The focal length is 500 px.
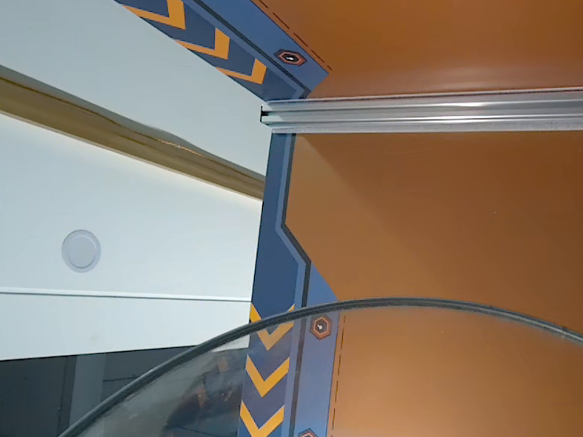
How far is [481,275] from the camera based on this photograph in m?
0.720

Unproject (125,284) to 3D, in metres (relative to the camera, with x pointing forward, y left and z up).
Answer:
(2.072, 0.614, -0.250)

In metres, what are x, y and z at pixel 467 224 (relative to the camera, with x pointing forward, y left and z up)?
(0.746, -0.275, -0.008)

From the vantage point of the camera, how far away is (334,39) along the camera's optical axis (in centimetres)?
67.8

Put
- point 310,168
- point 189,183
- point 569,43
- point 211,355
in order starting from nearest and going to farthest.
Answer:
1. point 211,355
2. point 569,43
3. point 310,168
4. point 189,183

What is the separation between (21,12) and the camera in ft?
5.623

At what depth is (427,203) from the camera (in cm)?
78.9

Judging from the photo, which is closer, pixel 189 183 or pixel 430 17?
pixel 430 17

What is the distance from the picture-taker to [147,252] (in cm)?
213.7

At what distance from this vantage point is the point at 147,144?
209.7cm

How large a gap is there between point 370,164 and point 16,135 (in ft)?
4.209

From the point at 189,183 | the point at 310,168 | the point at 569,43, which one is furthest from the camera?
the point at 189,183

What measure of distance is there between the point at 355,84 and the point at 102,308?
1.522m

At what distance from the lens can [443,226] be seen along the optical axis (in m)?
0.768

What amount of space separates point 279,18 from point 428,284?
0.407m

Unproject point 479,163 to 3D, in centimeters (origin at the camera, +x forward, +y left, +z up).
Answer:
(75.2, -29.5, 8.1)

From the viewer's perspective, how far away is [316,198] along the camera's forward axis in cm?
90.8

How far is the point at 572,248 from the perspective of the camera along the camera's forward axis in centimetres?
65.3

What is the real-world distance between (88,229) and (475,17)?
1660 mm

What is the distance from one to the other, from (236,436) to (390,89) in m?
0.703

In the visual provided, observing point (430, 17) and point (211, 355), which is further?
point (430, 17)

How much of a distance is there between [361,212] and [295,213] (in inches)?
5.18

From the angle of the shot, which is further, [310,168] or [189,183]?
[189,183]
